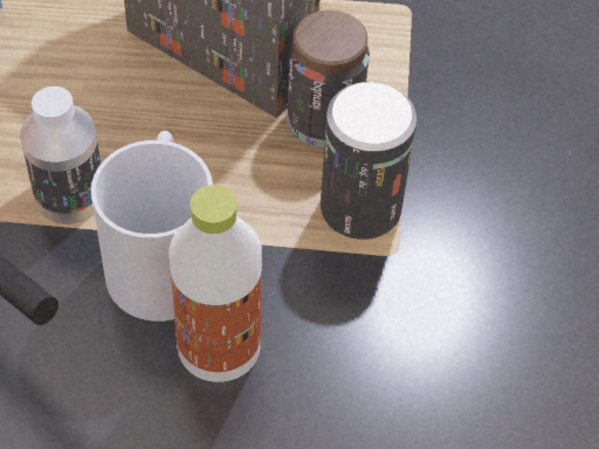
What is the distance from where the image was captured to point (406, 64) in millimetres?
1150

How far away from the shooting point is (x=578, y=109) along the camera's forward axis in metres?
1.127

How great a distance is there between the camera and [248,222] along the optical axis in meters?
1.047

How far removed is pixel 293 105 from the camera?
3.499 feet

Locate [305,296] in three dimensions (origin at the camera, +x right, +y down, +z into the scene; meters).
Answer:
(0.005, 0.056, 1.010)

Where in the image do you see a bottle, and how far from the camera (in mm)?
(60,156), 972 mm

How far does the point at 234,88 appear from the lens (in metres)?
1.118

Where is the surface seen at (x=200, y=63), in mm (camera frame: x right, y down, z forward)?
(-86, -139, 1124)

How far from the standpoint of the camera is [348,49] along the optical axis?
1013mm

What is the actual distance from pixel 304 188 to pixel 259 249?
20.1 centimetres

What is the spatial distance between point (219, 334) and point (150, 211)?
0.151 meters

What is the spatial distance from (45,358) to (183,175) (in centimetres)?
17.2

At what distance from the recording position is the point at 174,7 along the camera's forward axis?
42.89 inches

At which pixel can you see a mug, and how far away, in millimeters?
[144, 205], 1007 millimeters

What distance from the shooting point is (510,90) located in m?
1.137

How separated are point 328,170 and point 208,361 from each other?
17.4 cm
